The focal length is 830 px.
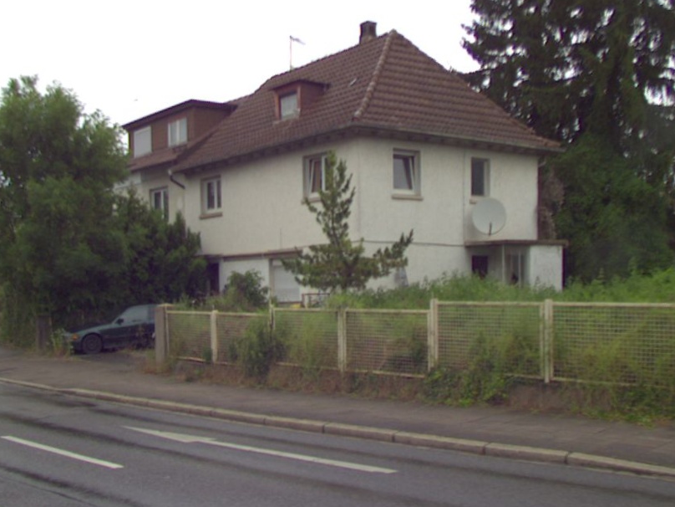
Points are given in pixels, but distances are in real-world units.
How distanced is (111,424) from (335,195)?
10.1 m

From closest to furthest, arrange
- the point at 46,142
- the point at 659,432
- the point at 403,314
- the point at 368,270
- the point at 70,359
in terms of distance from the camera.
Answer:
the point at 659,432, the point at 403,314, the point at 368,270, the point at 70,359, the point at 46,142

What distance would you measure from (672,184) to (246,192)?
18481 mm

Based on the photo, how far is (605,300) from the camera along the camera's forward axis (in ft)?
39.9

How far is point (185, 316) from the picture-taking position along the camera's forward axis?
59.7 feet

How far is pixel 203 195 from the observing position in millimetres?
29123

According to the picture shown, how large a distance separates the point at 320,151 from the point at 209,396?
40.2 feet

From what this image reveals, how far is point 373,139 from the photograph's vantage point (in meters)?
23.1

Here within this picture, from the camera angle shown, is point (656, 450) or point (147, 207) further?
point (147, 207)

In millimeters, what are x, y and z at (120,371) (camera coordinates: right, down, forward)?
(-4796, 2539, 17960)

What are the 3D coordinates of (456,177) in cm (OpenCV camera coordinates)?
(345, -215, 2522)

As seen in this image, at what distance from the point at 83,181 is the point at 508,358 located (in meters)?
16.5

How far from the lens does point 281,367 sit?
15.3 metres

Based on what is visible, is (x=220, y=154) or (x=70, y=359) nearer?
(x=70, y=359)

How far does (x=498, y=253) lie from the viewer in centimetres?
2606

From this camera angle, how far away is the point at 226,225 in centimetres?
2767

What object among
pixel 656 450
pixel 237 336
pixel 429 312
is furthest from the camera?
pixel 237 336

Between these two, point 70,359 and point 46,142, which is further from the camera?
point 46,142

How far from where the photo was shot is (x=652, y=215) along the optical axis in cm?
3425

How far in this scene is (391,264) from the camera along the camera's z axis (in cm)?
2336

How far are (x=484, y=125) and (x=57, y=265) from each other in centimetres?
1335

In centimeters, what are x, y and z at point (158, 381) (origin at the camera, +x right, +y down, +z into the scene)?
(-351, 243, 1596)

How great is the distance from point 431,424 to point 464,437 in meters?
0.51
